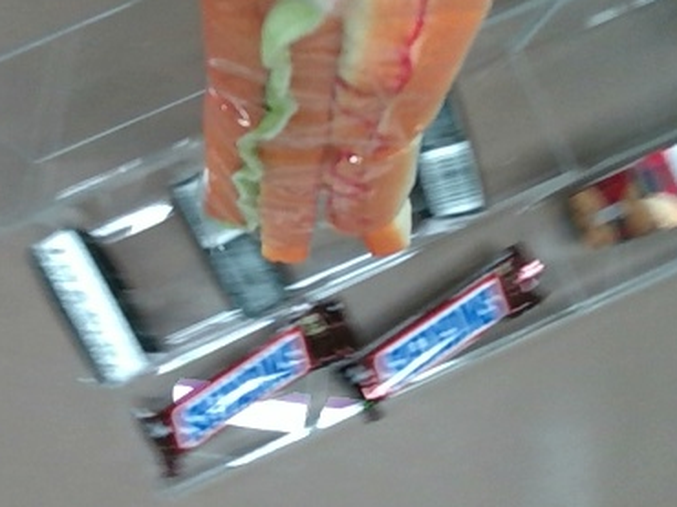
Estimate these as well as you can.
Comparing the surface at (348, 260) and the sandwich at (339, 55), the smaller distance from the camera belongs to the sandwich at (339, 55).
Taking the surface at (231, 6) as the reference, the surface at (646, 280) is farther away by 39.1 centimetres.
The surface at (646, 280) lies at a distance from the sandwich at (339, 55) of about 43.9 centimetres.
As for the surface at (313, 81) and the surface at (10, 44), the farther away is the surface at (10, 44).
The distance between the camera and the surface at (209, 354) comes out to 44.8 centimetres.
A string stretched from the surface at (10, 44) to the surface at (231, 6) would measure 42.6 centimetres.
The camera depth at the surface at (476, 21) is 10.8 centimetres.
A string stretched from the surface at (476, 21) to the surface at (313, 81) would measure 2.6 centimetres.
